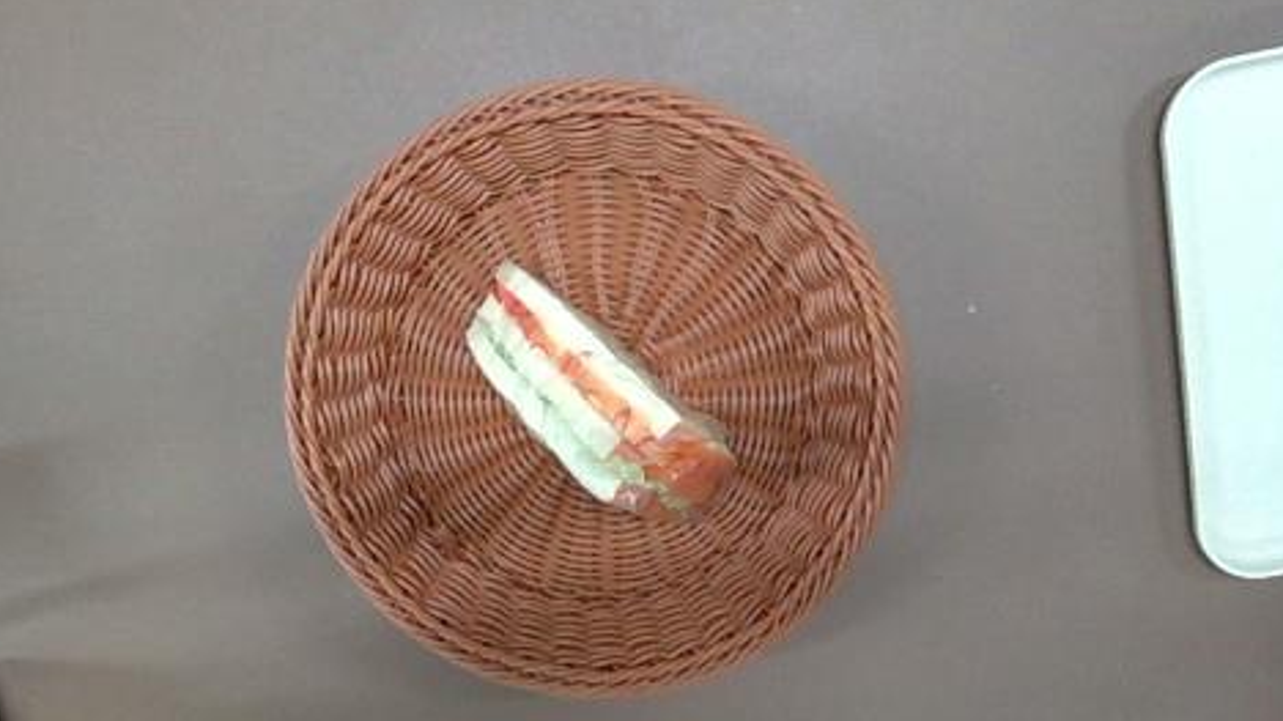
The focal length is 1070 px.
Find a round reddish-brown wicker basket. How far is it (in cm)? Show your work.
Location: (371, 497)
Edge pixels: (286, 386), (903, 386)
Apparent size = 903 - 286 = 617 px
True size ≈ 29.1 cm
Depth = focal length * true size / apparent size = 1070 * 29.1 / 617 = 50.5 cm
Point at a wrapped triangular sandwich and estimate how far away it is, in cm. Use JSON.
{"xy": [593, 390], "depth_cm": 45.0}
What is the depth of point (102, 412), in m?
0.564
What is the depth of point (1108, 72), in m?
0.517
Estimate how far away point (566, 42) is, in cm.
52.0
